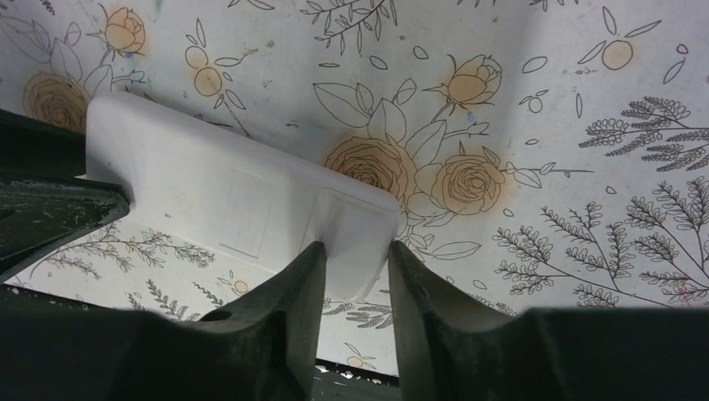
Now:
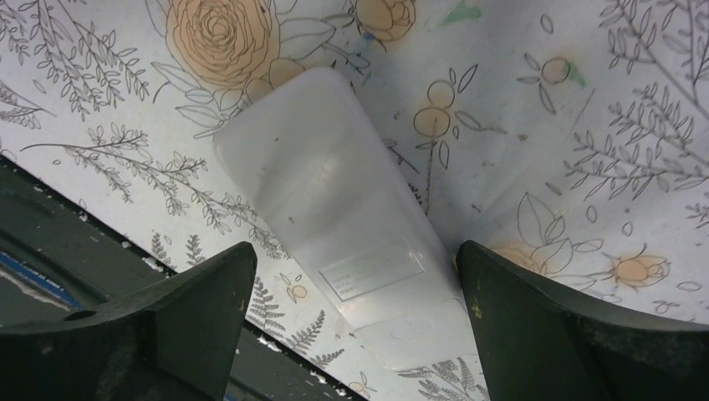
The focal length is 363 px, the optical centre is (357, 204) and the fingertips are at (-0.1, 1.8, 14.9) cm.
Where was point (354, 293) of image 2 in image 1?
[257, 242]
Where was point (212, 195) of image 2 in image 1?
[136, 239]
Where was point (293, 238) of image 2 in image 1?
[180, 229]
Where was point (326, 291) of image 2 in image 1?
[240, 258]
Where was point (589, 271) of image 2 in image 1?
[431, 115]
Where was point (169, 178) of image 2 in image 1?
[106, 243]
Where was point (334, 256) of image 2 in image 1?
[215, 222]
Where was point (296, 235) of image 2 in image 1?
[179, 225]
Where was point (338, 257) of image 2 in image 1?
[219, 222]
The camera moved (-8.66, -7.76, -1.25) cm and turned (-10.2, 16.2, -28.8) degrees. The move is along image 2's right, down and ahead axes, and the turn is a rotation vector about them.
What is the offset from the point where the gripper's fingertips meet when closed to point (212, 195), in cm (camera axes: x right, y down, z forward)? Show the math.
Match in image 1: (136, 239)
Lens distortion: small
Without the rotation = (136, 239) rotated by (10.2, -16.2, 28.8) degrees = (-13, 2)
Disparity in x = -13 - 212 = -225 px
Pixels from centre = -13 - 357 = -370 px
Depth = (focal length · move right - pixels from centre · move ahead) / disparity = (363 · (-8.66) - (-370) · (-1.25)) / (-225) = (-3143.58 - 462.5) / (-225) = -3606.08 / (-225) = 16.0 cm
Right of the camera = (x - centre x) · depth / focal length = (212 - 357) · 16.0 / 363 = -6.4 cm
Down from the camera = (y - centre y) · depth / focal length = (195 - 204) · 16.0 / 363 = -0.4 cm
From the fingertips = (right, down, depth) - fingertips = (-6.4, -0.4, 16.0) - (-0.1, 1.8, 14.9) = (-6.3, -2.2, 1.1) cm
Between the fingers? no
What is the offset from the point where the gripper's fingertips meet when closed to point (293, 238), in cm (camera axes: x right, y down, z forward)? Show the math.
Match in image 1: (180, 229)
Lens distortion: small
Without the rotation = (180, 229) rotated by (10.2, -16.2, 28.8) degrees = (56, 25)
Disparity in x = 56 - 293 = -237 px
Pixels from centre = 56 - 357 = -301 px
Depth = (focal length · move right - pixels from centre · move ahead) / disparity = (363 · (-8.66) - (-301) · (-1.25)) / (-237) = (-3143.58 - 376.25) / (-237) = -3519.83 / (-237) = 14.9 cm
Right of the camera = (x - centre x) · depth / focal length = (293 - 357) · 14.9 / 363 = -2.6 cm
Down from the camera = (y - centre y) · depth / focal length = (238 - 204) · 14.9 / 363 = 1.4 cm
From the fingertips = (right, down, depth) - fingertips = (-2.6, 1.4, 14.9) - (-0.1, 1.8, 14.9) = (-2.5, -0.4, 0.0) cm
Between the fingers? maybe
